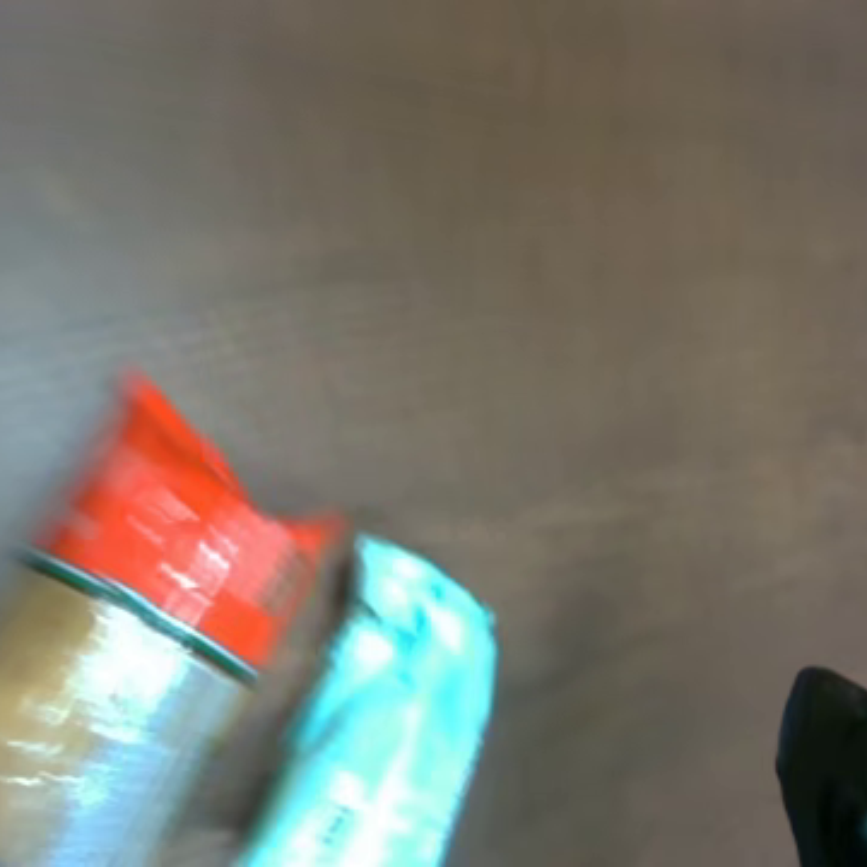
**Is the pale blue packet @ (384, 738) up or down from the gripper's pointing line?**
Down

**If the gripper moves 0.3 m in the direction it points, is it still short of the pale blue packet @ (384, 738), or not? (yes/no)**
No

